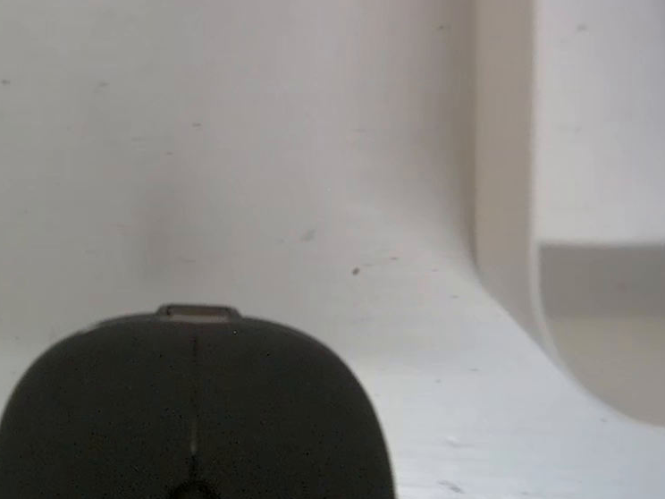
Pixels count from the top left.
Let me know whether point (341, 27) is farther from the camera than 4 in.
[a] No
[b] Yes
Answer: [b]
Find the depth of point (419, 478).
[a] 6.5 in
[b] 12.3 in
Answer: [a]
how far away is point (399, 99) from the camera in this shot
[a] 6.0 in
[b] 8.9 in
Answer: [a]
